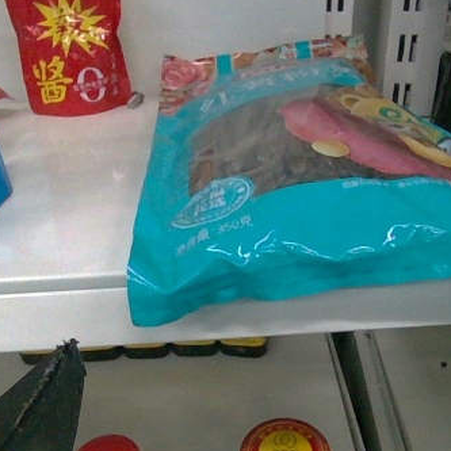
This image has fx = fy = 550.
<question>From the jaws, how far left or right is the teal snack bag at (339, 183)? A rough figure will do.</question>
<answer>3 cm to the right.</answer>
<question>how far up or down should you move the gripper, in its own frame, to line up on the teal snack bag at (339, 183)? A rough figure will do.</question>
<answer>4 cm down.</answer>
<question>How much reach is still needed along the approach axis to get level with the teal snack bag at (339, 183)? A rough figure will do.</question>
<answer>16 cm.</answer>
